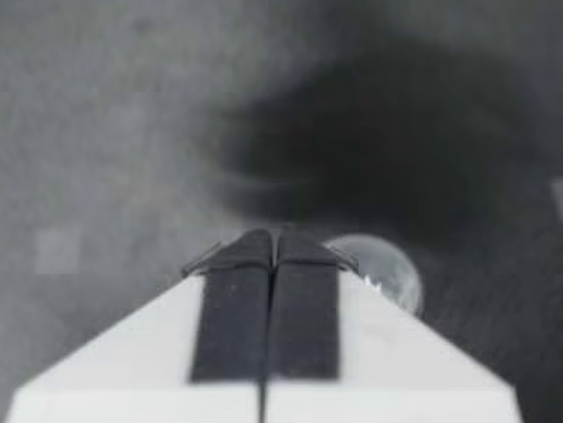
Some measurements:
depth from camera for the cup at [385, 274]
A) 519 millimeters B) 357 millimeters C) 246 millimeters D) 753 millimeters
B)
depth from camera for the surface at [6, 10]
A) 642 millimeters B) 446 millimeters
B)
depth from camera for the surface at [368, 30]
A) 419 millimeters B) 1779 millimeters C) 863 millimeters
A)
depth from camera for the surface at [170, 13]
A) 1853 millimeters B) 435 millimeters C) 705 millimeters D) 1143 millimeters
B)
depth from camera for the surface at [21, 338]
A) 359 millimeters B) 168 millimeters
A)
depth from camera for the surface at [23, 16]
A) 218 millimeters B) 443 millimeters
B)
